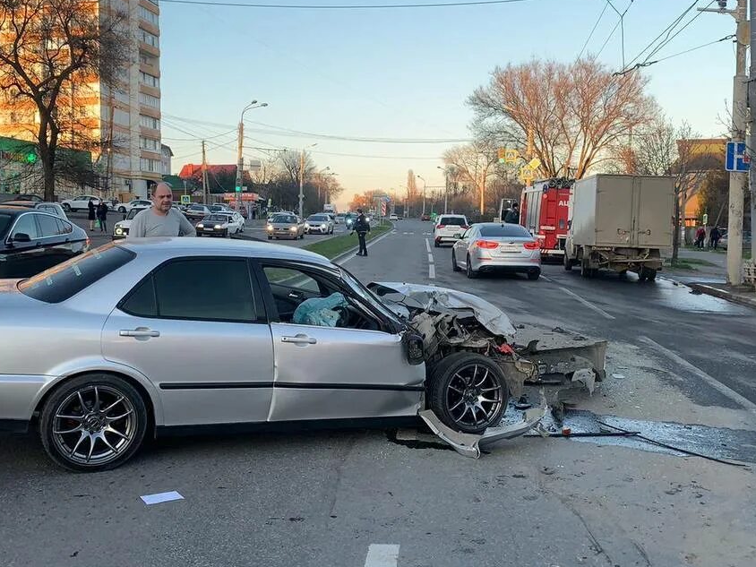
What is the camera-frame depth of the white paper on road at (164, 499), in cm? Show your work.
Opposite edges: (141, 501), (181, 494)
Real size across the line of sight ≈ 23.7 cm
Size in pixels = √((181 - 141)² + (501 - 494)²) = 41 px
Focal length ≈ 780 px
Depth = focal length × real size / size in pixels = 780 × 23.7 / 41 = 450.9 cm
